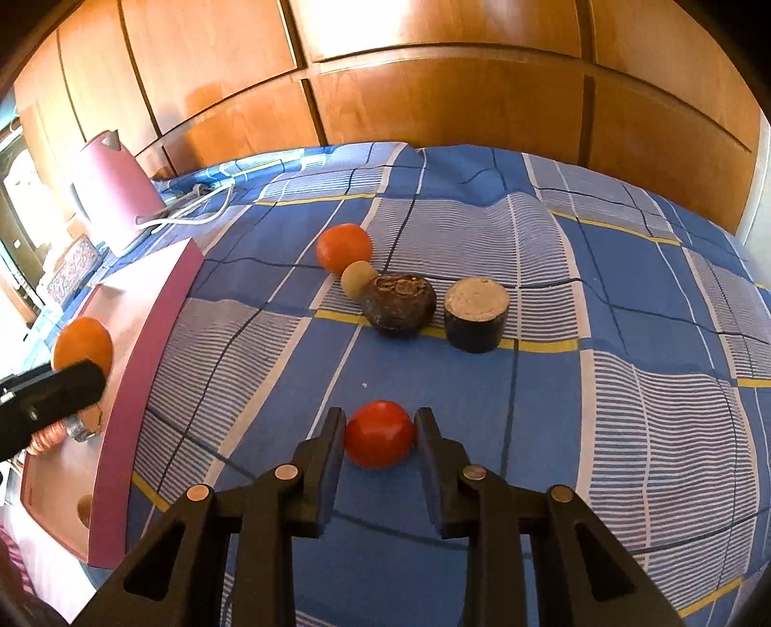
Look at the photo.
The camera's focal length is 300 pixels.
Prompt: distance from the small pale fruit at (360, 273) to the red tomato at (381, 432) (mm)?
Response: 106 millimetres

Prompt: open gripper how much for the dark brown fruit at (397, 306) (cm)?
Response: 4.2 centimetres

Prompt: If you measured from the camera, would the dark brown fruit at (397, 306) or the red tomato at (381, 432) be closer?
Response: the red tomato

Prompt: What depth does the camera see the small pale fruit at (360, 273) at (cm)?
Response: 18.3 centimetres

